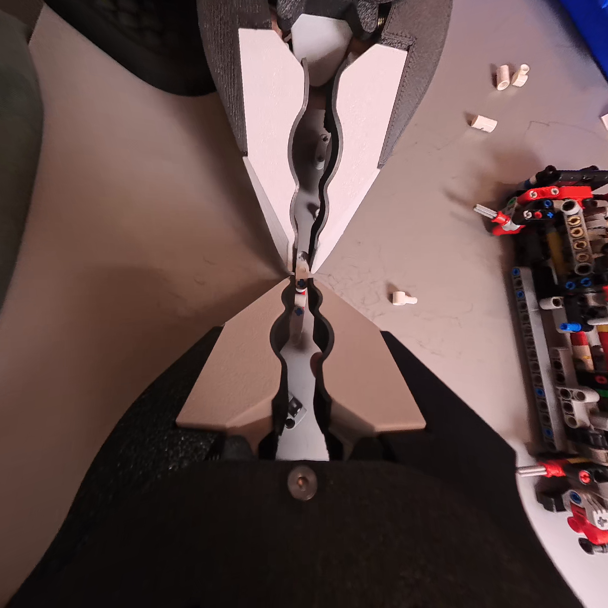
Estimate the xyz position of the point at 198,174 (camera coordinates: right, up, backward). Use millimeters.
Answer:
(-74, 91, -179)

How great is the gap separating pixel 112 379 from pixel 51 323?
0.05 meters

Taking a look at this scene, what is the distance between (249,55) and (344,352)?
11.5 centimetres

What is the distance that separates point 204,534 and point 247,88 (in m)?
0.14

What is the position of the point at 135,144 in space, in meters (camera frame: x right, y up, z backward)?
(-0.119, 0.112, -0.179)

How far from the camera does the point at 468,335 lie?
17.5 cm

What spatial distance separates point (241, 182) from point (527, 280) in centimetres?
20.8

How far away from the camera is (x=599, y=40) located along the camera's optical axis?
0.22 meters

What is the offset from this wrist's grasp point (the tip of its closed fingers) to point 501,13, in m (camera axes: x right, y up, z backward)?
(0.177, 0.247, -0.077)

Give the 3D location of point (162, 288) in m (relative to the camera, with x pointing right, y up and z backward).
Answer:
(-0.091, 0.010, -0.164)

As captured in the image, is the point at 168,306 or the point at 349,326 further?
the point at 168,306

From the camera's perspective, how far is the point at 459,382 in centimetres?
16.9

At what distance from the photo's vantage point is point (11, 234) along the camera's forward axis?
0.16 m

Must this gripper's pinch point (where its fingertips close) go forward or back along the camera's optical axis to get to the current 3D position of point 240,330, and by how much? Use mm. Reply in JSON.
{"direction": "back", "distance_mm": 58}

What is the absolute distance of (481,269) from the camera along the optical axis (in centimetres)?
18.4

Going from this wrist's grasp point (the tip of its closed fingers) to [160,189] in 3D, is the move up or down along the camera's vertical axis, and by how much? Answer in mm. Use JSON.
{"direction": "up", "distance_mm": 64}

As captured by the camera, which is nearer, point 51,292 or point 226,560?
point 226,560

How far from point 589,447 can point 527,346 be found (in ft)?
0.20

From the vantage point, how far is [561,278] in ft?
0.57

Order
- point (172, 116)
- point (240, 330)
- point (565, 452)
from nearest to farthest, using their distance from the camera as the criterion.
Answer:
point (240, 330) → point (565, 452) → point (172, 116)

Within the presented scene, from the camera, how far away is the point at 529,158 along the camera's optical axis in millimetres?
205

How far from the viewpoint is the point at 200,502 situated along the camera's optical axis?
0.05 m

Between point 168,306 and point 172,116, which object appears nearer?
point 168,306

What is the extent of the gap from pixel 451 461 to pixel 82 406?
0.19 metres

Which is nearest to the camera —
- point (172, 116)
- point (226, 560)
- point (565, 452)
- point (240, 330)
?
point (226, 560)

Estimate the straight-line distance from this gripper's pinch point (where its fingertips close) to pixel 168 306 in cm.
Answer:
8.8

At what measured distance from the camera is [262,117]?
106 mm
